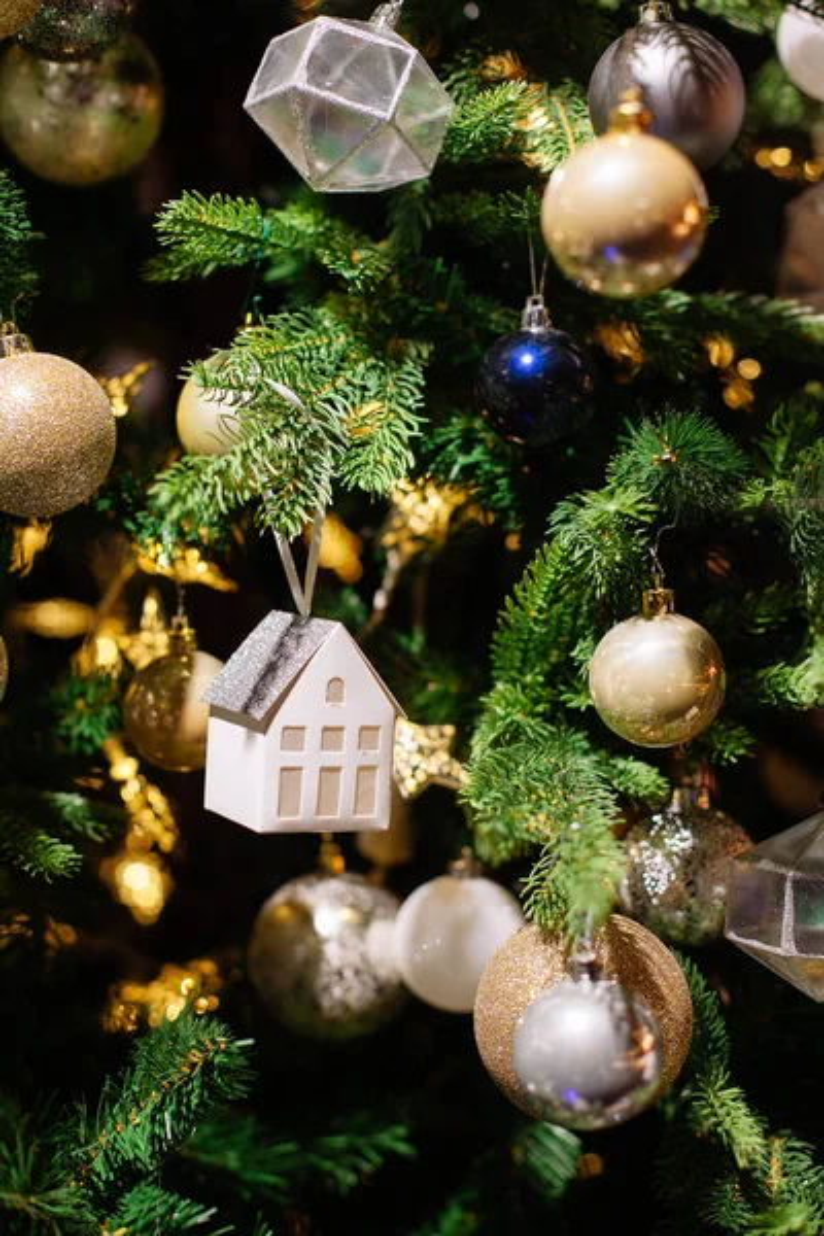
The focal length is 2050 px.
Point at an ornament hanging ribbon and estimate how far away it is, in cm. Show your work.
Pixel: (316, 528)
Edge pixels: (287, 386), (305, 616)
Size in the image = √((305 − 287)² + (616 − 386)²) = 231 px
Physical size ≈ 9.3 cm
Depth = focal length × physical size ÷ size in the image = 2050 × 9.3 ÷ 231 = 82.5 cm
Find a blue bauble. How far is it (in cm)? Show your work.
Pixel: (536, 382)
Edge pixels: (532, 445), (538, 297)
Size in the image = √((538 − 532)² + (445 − 297)²) = 148 px
Physical size ≈ 5.9 cm
Depth = focal length × physical size ÷ size in the image = 2050 × 5.9 ÷ 148 = 81.7 cm
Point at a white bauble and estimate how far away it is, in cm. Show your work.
Pixel: (452, 938)
Edge pixels: (421, 998), (485, 880)
Size in the image = √((485 − 421)² + (998 − 880)²) = 134 px
Physical size ≈ 5.9 cm
Depth = focal length × physical size ÷ size in the image = 2050 × 5.9 ÷ 134 = 90.3 cm
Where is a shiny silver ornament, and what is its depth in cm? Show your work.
Pixel: (328, 956)
Edge pixels: (318, 872), (338, 1039)
Size in the image = √((338 − 318)² + (1039 − 872)²) = 168 px
Physical size ≈ 7.6 cm
Depth = focal length × physical size ÷ size in the image = 2050 × 7.6 ÷ 168 = 92.7 cm
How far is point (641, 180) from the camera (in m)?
0.704
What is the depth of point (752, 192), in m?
1.002
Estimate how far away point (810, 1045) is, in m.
0.927
